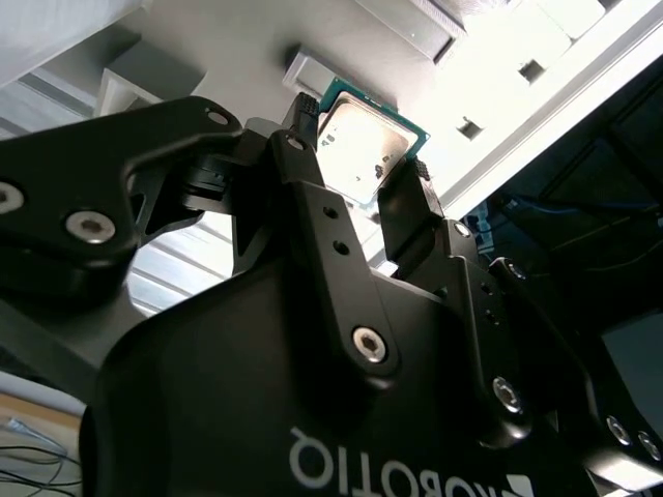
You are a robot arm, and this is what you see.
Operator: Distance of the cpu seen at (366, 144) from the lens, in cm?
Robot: 14.6 centimetres
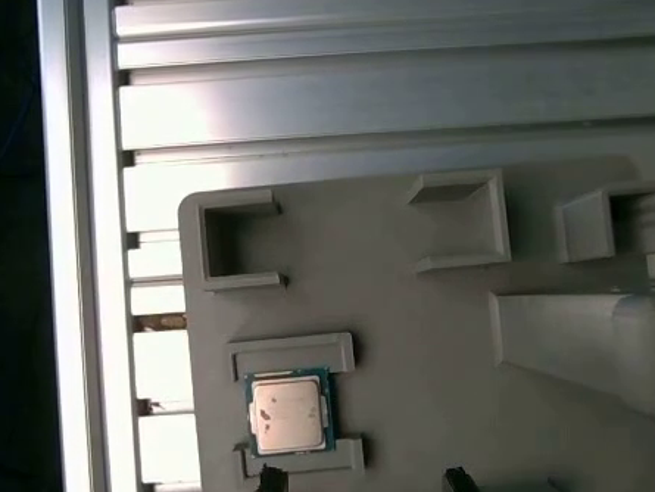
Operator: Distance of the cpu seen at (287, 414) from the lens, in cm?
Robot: 25.3 centimetres
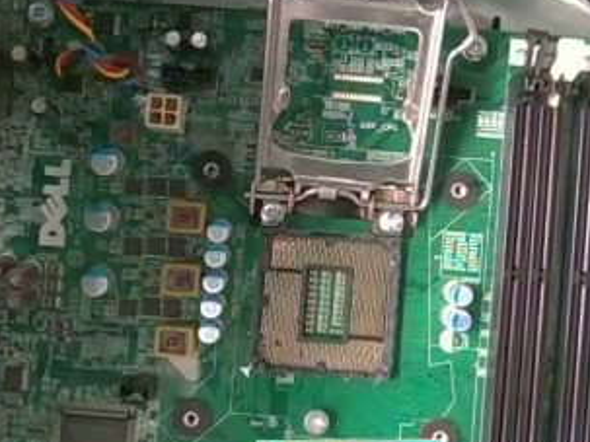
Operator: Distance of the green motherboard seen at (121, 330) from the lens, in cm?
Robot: 23.2 centimetres
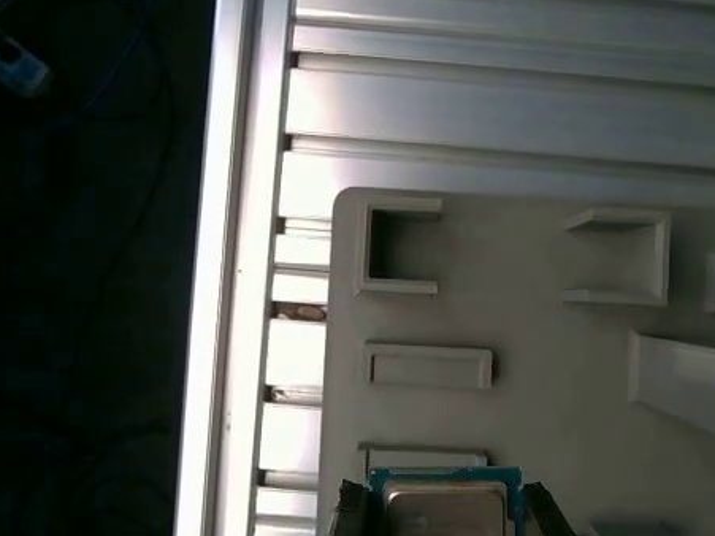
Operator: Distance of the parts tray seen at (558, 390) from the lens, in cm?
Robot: 28.3 centimetres
